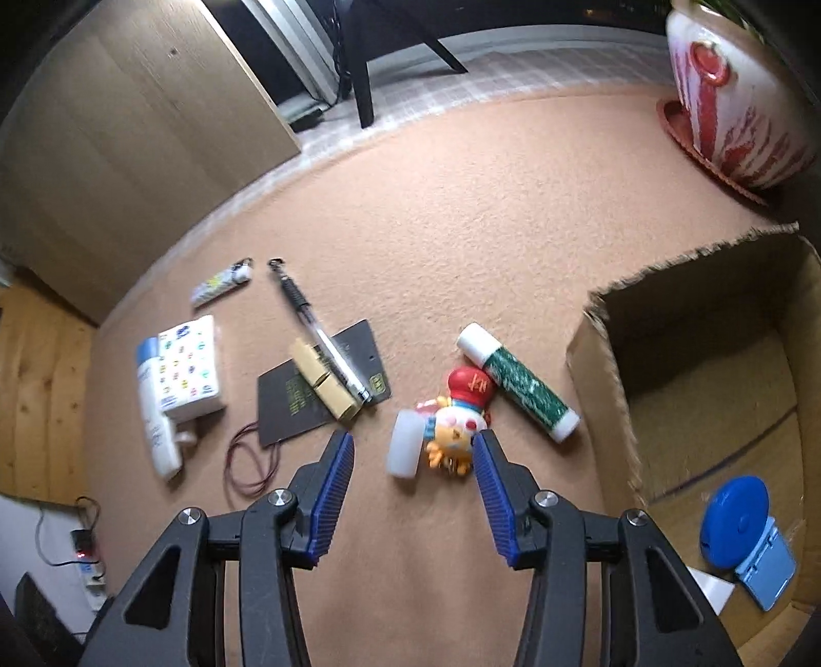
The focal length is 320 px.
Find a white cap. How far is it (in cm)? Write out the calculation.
Location: (474, 341)
Opposite edges: (463, 330), (490, 355)
Size in pixels = √((490 − 463)² + (355 − 330)²) = 37 px
Real size ≈ 1.8 cm
Depth = focal length × real size ÷ size in pixels = 320 × 1.8 ÷ 37 = 15.6 cm
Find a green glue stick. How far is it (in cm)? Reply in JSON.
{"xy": [534, 397], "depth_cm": 13.4}
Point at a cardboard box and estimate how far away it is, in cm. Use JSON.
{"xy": [673, 388], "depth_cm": 11.8}
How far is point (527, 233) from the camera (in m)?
0.17
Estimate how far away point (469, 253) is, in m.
0.18
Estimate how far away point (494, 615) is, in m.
0.12
